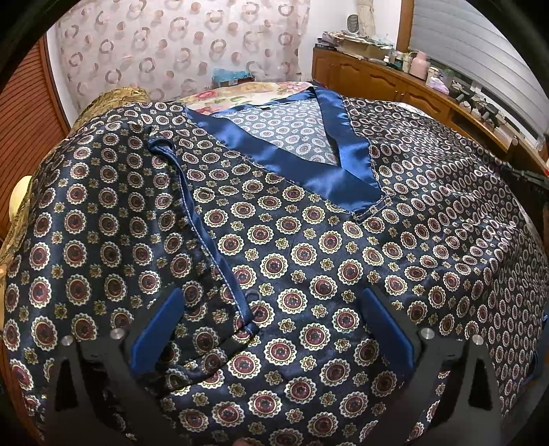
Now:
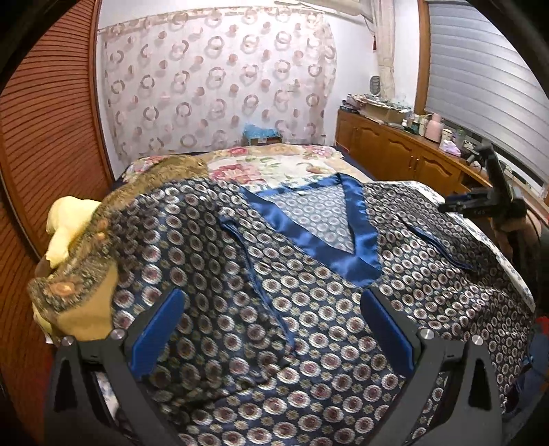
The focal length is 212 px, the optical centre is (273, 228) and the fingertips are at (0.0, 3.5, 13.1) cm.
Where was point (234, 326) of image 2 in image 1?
[162, 286]
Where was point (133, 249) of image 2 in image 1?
[36, 200]
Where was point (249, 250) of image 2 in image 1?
[188, 174]
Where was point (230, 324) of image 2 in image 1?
[156, 284]
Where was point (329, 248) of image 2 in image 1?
[302, 162]
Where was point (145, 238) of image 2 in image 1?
[47, 182]
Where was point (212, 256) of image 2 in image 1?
[134, 188]
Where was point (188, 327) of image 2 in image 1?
[87, 296]
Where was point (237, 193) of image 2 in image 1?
[180, 113]
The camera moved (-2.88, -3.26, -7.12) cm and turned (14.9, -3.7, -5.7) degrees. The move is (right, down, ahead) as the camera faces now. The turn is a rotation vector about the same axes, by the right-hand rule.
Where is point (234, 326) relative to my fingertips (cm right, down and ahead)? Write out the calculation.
In image 1: (162, 286)
Lens distortion: too large to triangulate
Depth by eye: about 16.8 cm
Right of the camera: about -3.4 cm
Down from the camera: about 8.5 cm
From the fingertips = (right, down, depth) - fingertips = (-3.4, 8.5, 16.8) - (0.0, 3.5, 13.1) = (-3.4, 5.0, 3.7) cm
Would the fingertips close on that exact spot? no
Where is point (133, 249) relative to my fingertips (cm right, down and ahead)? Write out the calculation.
In image 1: (36, 200)
Lens distortion: too large to triangulate
Depth by eye: about 15.4 cm
Right of the camera: about -12.1 cm
Down from the camera: about 1.9 cm
From the fingertips = (right, down, depth) - fingertips = (-12.1, 1.9, 15.4) - (0.0, 3.5, 13.1) = (-12.1, -1.6, 2.3) cm
Would the fingertips close on that exact spot? no
